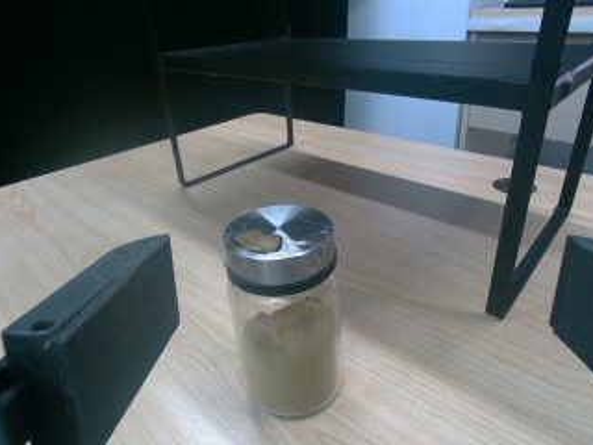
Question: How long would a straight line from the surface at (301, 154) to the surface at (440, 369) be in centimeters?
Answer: Straight-line distance, the surface at (301, 154) to the surface at (440, 369): 56.0 centimetres.

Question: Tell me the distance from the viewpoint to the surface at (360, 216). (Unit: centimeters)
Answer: The depth of the surface at (360, 216) is 56.1 centimetres.

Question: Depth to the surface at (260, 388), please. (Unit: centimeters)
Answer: In camera coordinates, the surface at (260, 388) has a depth of 28.7 centimetres.

